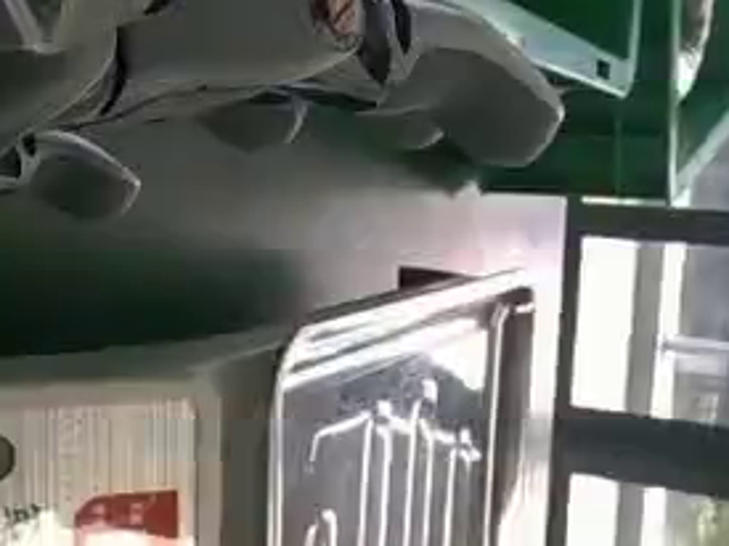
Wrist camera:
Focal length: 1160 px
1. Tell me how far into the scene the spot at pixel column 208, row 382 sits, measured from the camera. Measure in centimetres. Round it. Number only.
30
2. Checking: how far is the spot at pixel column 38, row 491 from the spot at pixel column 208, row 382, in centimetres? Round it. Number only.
5
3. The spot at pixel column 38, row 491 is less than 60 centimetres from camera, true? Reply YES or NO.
YES
